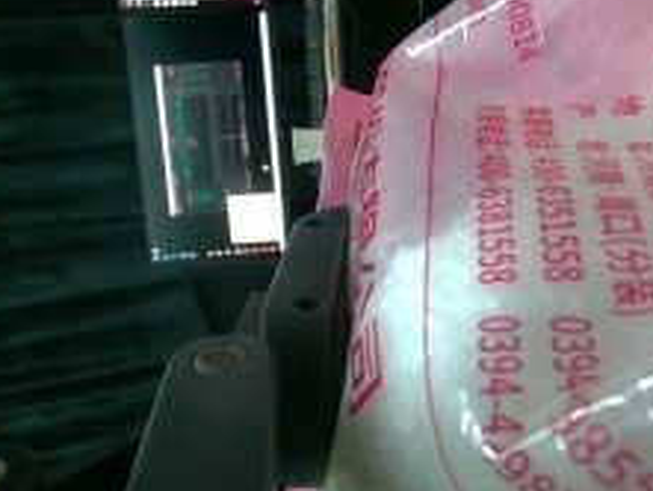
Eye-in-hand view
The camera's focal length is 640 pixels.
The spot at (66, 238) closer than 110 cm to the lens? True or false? false
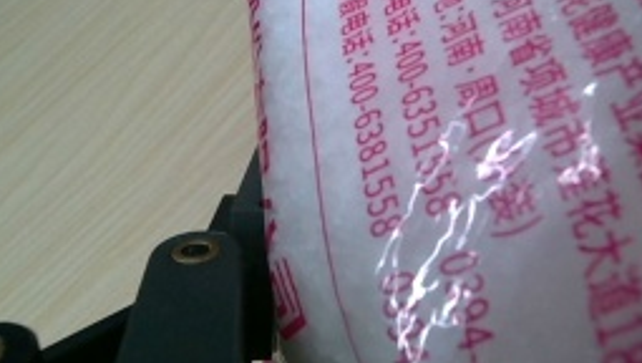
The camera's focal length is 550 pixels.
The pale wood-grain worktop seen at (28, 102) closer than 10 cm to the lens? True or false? false
